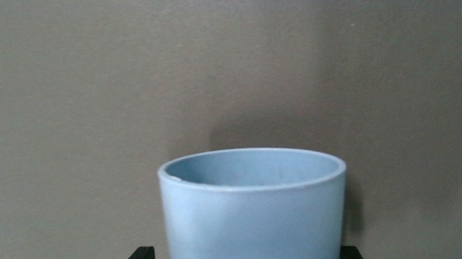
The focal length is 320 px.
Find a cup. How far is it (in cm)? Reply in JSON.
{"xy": [254, 214], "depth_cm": 11.3}
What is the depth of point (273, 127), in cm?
17.9
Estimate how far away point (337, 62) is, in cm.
17.6
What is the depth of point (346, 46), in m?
0.17
